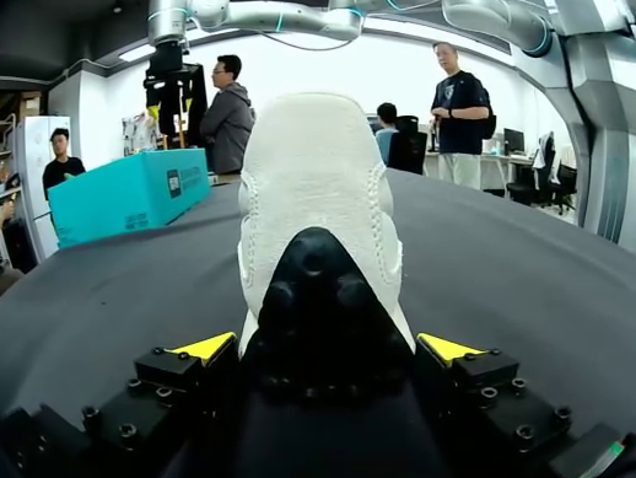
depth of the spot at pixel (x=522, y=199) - 260.0cm
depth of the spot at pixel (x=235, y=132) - 162.8cm
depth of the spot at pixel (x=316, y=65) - 271.7cm
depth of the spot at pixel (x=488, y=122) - 146.3cm
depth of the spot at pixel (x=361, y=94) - 291.1cm
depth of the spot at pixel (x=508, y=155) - 320.2cm
